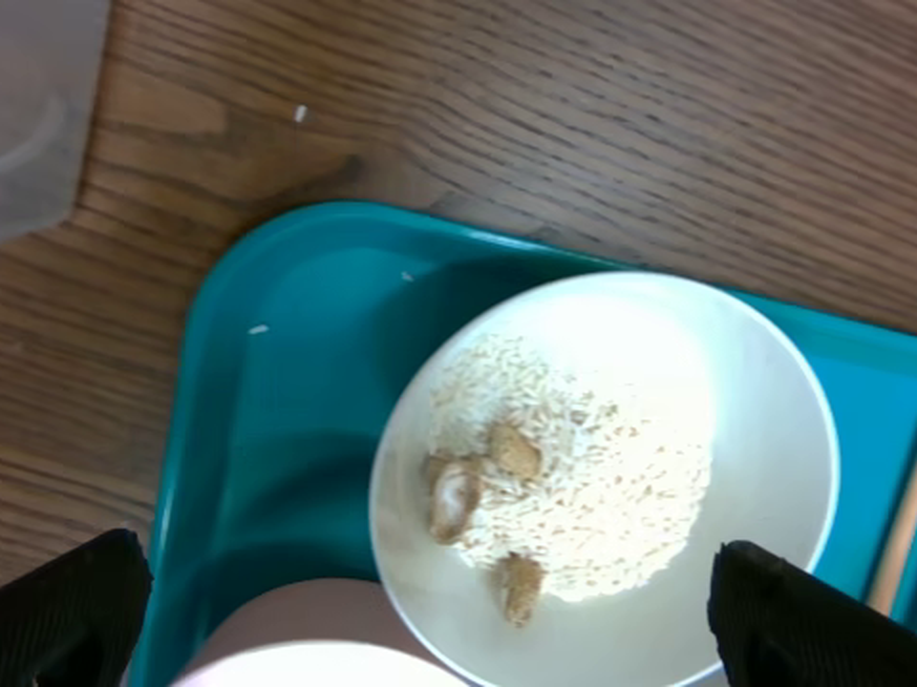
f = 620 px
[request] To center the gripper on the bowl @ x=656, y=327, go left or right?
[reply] Right.
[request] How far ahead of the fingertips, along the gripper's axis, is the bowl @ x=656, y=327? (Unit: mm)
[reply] Around 96 millimeters.
